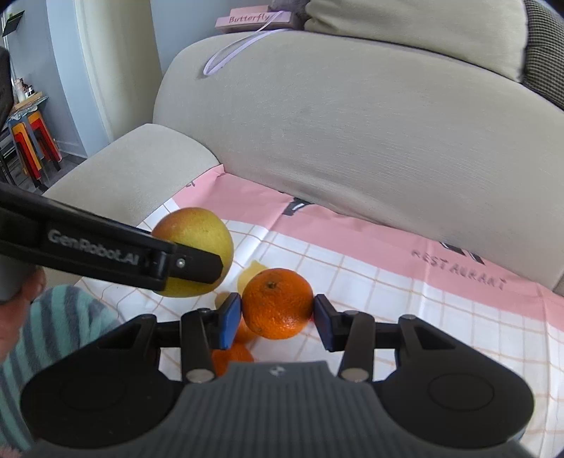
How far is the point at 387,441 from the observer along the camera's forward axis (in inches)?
1.27

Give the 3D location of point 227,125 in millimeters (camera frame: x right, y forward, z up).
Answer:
(-98, 476, 217)

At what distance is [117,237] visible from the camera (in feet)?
0.23

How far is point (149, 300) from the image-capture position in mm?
300

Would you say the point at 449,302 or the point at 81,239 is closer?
the point at 81,239

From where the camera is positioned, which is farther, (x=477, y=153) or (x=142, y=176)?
(x=142, y=176)

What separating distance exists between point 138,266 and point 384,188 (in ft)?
1.26

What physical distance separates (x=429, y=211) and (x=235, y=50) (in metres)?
0.45

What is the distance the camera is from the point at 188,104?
0.50m

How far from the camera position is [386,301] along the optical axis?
0.29 metres

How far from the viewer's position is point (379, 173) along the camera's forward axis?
1.250 ft

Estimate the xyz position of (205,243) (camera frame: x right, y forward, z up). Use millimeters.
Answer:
(-44, 155, -4)

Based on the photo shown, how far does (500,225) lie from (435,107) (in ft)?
0.69

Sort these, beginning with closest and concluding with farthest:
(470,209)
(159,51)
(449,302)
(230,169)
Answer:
(449,302)
(470,209)
(230,169)
(159,51)

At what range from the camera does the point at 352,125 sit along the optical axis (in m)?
0.37

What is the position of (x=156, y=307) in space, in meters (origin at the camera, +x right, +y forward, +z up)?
(-0.149, 0.294, -0.086)

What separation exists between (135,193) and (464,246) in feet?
1.85

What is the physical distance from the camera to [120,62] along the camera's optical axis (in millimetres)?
1327

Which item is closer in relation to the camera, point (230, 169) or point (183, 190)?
point (183, 190)

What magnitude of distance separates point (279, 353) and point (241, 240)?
0.552 ft

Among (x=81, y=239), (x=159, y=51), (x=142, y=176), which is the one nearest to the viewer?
(x=81, y=239)

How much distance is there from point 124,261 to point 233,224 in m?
0.32

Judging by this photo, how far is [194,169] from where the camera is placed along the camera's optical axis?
492mm
